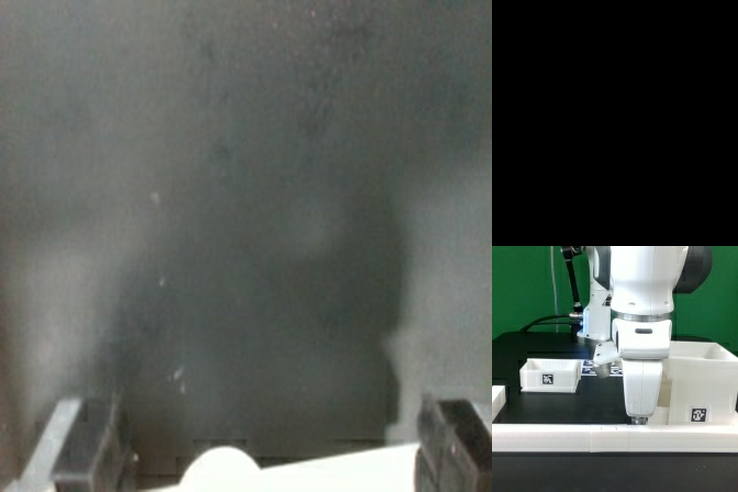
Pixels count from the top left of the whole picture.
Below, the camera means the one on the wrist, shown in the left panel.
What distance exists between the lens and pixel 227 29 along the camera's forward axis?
0.257ft

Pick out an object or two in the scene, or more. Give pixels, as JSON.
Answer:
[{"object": "white rounded knob", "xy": [220, 471]}]

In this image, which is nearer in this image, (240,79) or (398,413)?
(240,79)

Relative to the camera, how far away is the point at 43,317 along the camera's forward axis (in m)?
0.09

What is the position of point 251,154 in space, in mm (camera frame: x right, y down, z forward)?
(0, -12, 84)

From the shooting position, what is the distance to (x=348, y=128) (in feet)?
0.28

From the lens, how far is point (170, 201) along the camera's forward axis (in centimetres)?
8.4

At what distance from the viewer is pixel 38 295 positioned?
85mm

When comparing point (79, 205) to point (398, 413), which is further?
point (398, 413)

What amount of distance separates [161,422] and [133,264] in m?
0.03

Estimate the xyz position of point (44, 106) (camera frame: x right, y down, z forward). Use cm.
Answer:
(-4.5, -1.7, 7.7)

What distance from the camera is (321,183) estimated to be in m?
0.09

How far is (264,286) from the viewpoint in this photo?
9.1 centimetres

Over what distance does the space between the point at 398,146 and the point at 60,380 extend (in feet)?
0.30

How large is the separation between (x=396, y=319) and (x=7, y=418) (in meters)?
0.10

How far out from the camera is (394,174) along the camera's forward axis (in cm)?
8.9

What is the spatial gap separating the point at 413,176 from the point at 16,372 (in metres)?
0.10
